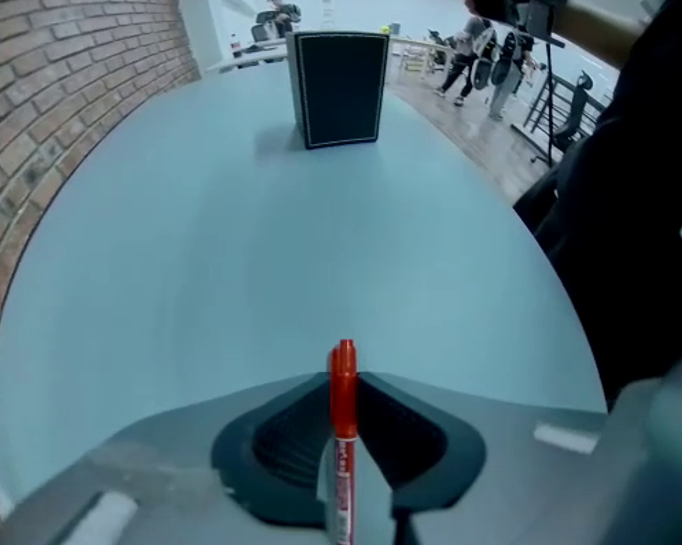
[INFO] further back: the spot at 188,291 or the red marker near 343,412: the spot at 188,291
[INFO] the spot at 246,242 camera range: 5.5 inches
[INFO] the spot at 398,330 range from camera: 4.6 inches
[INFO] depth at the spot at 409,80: 107.1 inches
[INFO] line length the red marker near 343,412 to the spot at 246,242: 5.0 inches
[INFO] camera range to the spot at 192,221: 5.9 inches
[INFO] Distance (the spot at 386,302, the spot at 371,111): 7.5 inches
